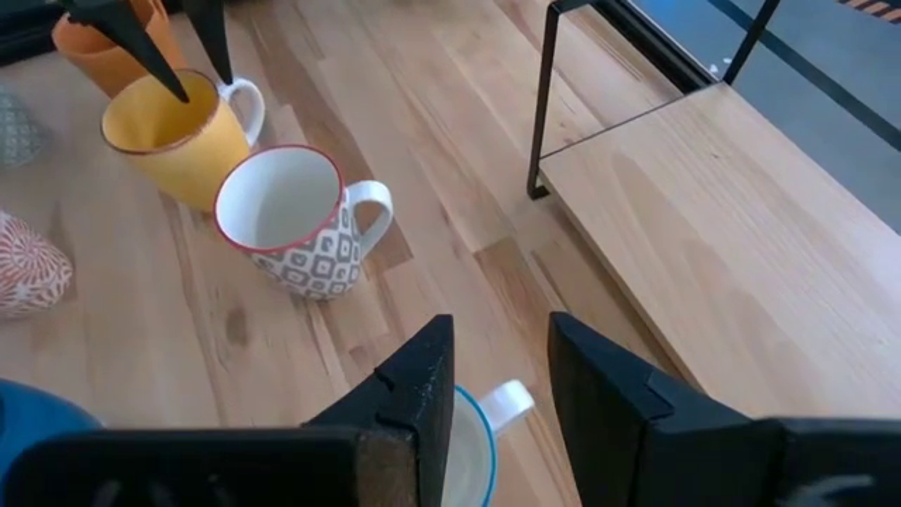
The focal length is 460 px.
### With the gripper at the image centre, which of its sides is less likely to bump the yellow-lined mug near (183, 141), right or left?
right

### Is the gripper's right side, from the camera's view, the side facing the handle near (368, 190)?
no

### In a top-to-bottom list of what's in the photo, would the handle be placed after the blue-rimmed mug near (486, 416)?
no

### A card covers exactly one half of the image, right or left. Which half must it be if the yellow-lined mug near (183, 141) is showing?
right

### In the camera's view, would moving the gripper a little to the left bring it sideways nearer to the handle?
yes

